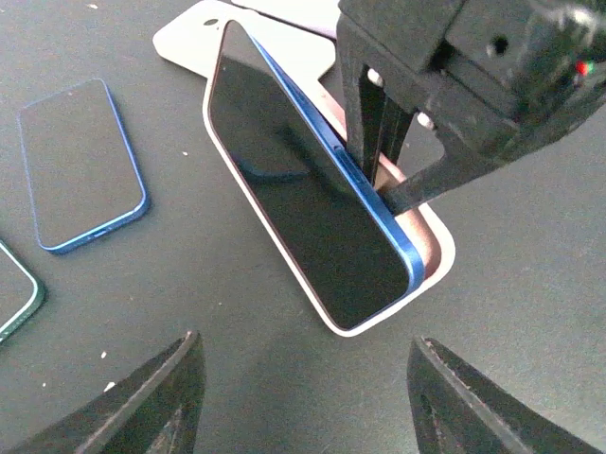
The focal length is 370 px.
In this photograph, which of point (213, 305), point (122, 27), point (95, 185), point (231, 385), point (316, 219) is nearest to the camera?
point (316, 219)

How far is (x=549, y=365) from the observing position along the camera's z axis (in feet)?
0.562

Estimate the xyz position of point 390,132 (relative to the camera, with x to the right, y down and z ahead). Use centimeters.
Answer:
(3.3, -3.7, 14.2)

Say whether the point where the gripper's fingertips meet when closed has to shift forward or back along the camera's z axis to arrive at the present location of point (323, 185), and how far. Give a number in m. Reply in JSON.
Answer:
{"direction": "forward", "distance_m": 0.053}

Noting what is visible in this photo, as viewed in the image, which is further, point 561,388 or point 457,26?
point 561,388

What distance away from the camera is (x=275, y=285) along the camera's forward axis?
0.672 ft

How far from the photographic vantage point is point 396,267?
0.130m

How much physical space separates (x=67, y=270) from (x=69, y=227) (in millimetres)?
27

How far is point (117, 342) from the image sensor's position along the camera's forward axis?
196 mm

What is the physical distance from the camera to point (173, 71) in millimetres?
310

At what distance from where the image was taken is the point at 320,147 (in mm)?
144

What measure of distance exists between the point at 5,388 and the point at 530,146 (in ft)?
0.826

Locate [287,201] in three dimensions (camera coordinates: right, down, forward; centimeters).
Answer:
(-0.8, -1.3, 17.2)

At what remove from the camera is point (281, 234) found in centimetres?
18.5

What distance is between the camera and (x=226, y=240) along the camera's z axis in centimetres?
22.2

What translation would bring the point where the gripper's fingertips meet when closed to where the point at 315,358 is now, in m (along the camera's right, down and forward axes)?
(0.005, 0.031, 0.087)

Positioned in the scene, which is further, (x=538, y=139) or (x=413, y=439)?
(x=413, y=439)

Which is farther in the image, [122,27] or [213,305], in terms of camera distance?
[122,27]

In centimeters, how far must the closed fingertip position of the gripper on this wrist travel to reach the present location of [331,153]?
7.7

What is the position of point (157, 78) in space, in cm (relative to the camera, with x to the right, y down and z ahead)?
(-12.2, -12.6, 30.7)

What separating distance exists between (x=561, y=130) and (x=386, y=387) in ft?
0.442

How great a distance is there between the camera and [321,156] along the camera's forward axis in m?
0.145

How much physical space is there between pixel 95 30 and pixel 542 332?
0.436 m

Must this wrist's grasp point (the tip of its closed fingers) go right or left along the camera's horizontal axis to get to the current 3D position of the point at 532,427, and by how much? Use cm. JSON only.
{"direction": "right", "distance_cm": 3.5}

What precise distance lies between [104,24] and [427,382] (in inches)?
16.80

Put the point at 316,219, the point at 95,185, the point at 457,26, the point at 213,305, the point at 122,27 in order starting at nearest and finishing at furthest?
the point at 457,26
the point at 316,219
the point at 213,305
the point at 95,185
the point at 122,27

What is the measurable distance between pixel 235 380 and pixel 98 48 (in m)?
0.327
